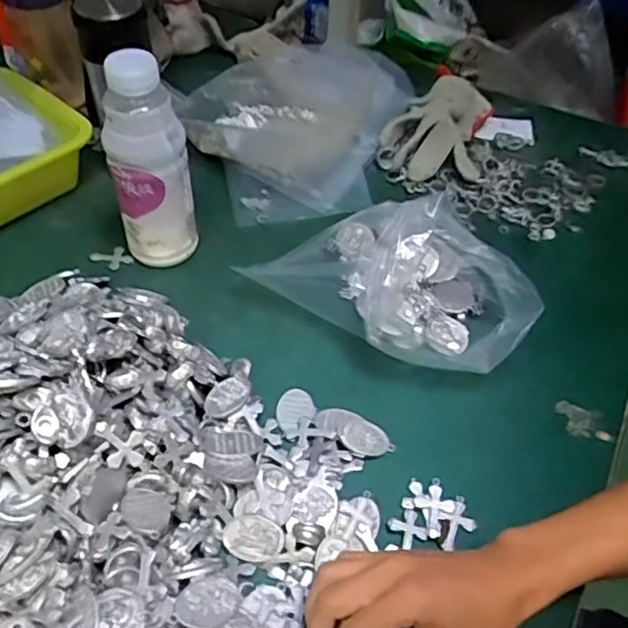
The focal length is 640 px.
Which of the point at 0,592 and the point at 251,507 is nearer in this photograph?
the point at 0,592

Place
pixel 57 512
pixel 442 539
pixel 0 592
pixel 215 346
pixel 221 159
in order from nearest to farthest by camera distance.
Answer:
pixel 0 592
pixel 57 512
pixel 442 539
pixel 215 346
pixel 221 159

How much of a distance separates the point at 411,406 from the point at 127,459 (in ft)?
0.742

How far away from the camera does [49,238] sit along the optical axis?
0.639 metres

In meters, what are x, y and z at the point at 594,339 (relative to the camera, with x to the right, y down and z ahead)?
(0.255, 0.024, 0.578)

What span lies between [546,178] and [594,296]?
178 millimetres

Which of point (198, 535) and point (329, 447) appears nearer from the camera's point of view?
point (198, 535)

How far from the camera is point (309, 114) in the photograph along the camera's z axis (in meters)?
0.747

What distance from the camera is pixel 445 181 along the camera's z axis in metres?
0.716

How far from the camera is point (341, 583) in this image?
368mm

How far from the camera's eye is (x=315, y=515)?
44.2cm

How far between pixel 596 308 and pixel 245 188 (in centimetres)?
38.2

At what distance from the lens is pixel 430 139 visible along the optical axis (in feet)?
2.379

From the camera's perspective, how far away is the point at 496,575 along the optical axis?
363 mm

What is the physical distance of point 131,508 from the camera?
41.8 cm

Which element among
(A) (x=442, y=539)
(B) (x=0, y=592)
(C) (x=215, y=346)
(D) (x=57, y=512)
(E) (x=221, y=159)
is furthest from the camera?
(E) (x=221, y=159)

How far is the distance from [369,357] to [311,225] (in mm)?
182

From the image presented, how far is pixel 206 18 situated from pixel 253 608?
77.3 centimetres

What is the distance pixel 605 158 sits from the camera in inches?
29.65

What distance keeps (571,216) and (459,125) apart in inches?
6.97

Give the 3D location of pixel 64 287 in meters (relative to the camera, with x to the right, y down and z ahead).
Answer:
(-0.217, -0.023, 0.552)

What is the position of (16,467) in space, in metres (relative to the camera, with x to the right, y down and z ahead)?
(-0.184, 0.095, 0.394)

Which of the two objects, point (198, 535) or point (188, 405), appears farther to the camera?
point (188, 405)
